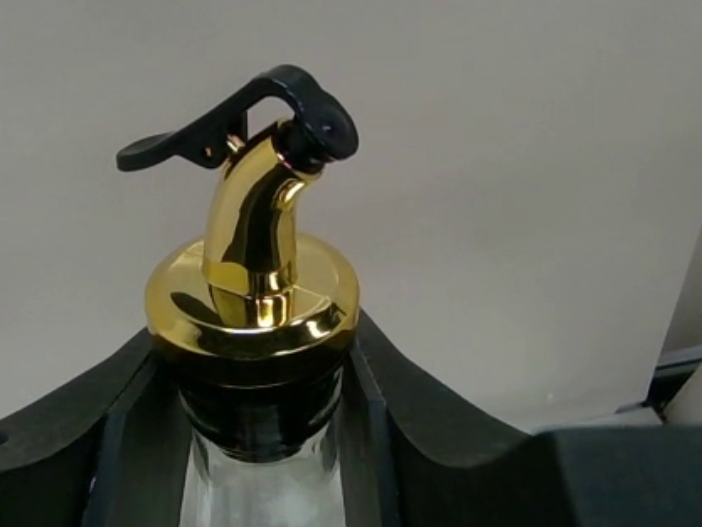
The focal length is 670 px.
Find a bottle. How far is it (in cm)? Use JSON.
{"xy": [255, 305], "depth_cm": 10.5}
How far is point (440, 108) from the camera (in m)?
0.412
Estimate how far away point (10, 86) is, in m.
0.364
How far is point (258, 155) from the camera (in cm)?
9.5
